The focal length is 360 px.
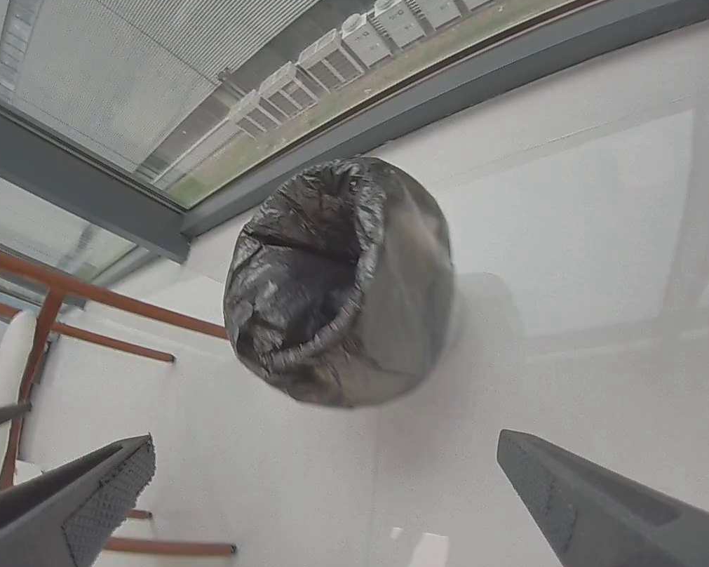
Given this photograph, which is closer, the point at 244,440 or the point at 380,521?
the point at 380,521

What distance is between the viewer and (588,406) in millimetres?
348

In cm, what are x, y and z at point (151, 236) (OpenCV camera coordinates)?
(-62.1, -14.2, 101.0)

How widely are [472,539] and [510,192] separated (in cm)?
44.8

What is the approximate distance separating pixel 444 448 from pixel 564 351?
18.4 centimetres

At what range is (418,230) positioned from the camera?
315 mm

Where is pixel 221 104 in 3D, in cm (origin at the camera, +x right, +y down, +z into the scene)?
(-29.8, -40.4, 73.4)

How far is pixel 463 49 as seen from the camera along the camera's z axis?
583 mm

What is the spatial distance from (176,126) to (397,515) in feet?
3.01

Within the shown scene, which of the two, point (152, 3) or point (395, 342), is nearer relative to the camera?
point (395, 342)

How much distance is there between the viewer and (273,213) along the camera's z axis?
409mm

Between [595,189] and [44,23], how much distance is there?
1034 millimetres

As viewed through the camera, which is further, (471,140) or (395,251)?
(471,140)

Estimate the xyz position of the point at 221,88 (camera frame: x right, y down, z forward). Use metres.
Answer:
(-0.283, -0.422, 0.691)

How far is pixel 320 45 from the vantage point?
602 mm

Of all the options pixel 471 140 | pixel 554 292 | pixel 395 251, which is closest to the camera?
pixel 395 251

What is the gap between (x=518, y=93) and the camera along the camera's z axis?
0.54m

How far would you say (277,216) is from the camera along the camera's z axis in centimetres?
40.8

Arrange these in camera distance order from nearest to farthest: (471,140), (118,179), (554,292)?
(554,292) < (471,140) < (118,179)

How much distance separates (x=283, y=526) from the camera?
1.704ft

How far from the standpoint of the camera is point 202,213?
1.02 meters

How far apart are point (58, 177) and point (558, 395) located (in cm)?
120.6

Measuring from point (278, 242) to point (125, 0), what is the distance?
57.1cm
